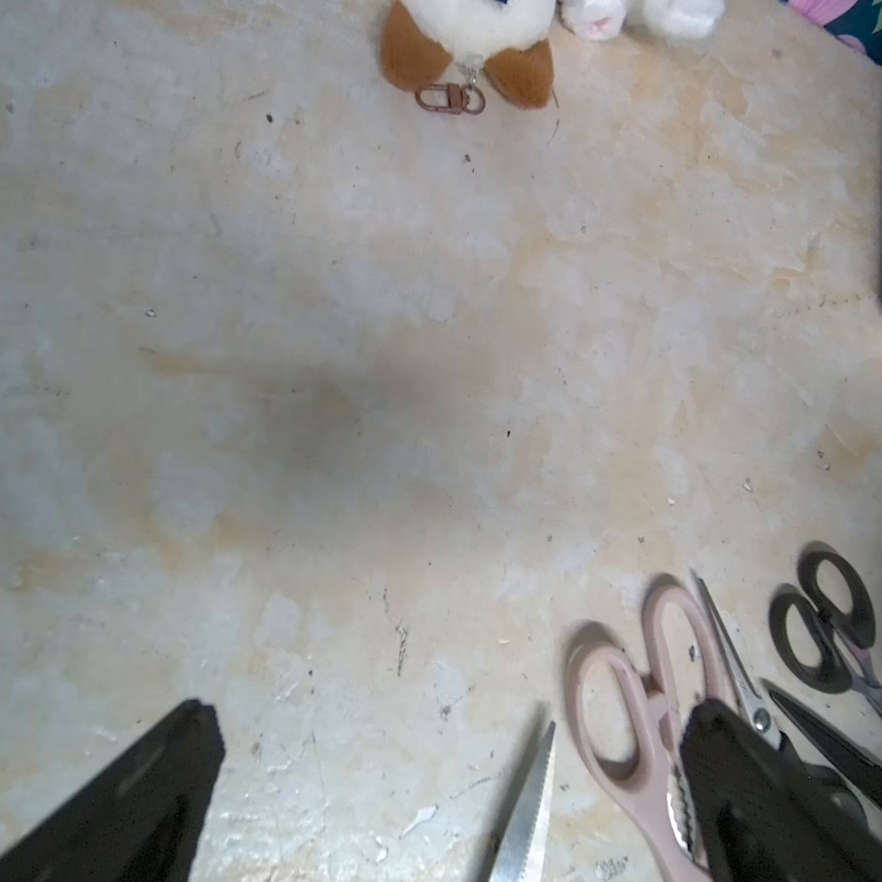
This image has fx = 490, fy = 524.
The black-handled scissors at (828, 619) lie ahead of the gripper tips, along the gripper axis, by 11.2 centimeters.
The sideways correction needed to align the end effector with the black-handled scissors at (828, 619) is 17.4 centimeters to the right.
